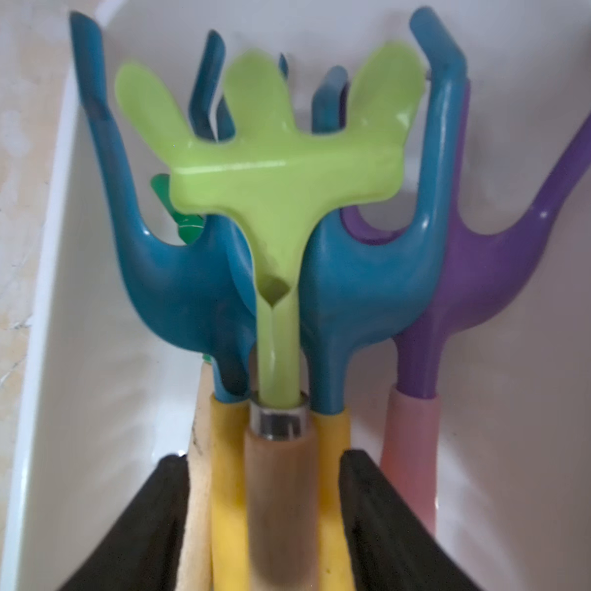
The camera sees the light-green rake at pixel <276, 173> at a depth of 0.089 metres.
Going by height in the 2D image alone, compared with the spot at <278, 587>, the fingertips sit higher.
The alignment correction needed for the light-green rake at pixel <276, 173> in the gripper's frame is 0.003 metres right and 0.074 metres up.
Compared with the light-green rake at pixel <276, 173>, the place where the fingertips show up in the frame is lower.
